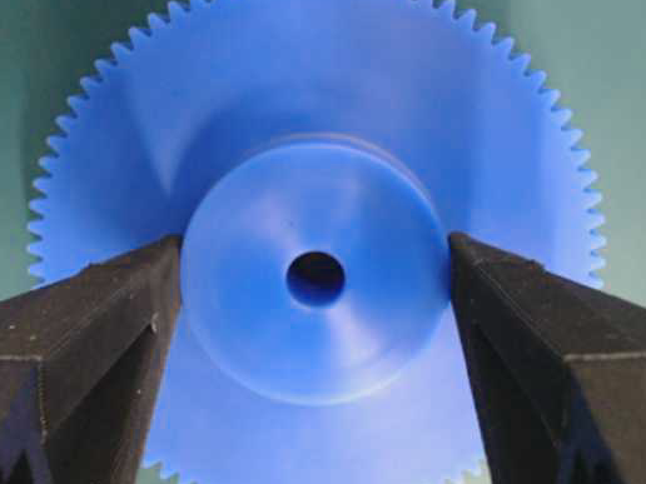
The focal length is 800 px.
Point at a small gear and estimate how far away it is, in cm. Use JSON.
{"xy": [312, 230], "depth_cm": 16.1}
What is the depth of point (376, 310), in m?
0.164
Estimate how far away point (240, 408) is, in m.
0.182
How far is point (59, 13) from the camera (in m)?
0.179
